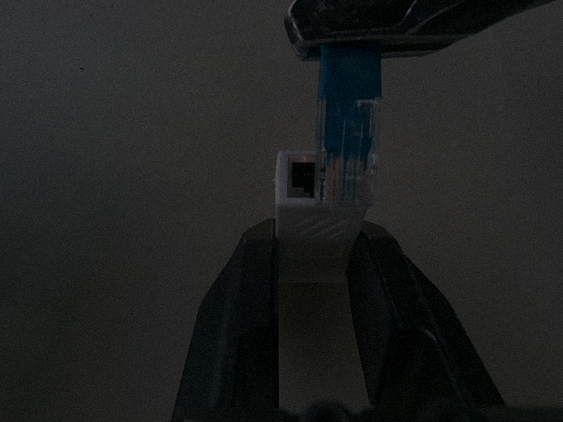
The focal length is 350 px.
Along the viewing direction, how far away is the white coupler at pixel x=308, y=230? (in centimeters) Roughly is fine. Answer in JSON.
{"value_cm": 8}
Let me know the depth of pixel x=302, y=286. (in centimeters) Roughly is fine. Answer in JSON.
{"value_cm": 9}
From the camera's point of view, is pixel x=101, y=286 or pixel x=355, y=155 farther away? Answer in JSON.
{"value": "pixel x=101, y=286"}
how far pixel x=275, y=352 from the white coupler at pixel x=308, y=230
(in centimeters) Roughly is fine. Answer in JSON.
{"value_cm": 3}
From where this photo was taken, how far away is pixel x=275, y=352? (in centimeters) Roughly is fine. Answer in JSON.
{"value_cm": 6}
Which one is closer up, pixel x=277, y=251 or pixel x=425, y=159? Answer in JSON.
{"value": "pixel x=277, y=251"}
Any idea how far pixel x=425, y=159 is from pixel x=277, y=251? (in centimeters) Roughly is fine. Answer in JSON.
{"value_cm": 7}
